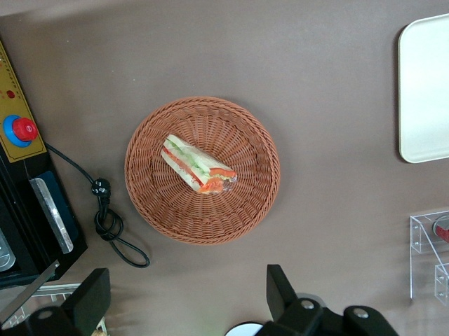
**Question:** For the sandwich located at (197,166) to reach the location of the basket located at (242,129), what distances along the camera's left/right, up/down and forward/back are needed?
**Answer:** 7.9 cm to the right; 7.1 cm up; 7.1 cm forward

**Question:** Is the basket located at (242,129) less than 70 cm wide?
**Answer:** yes

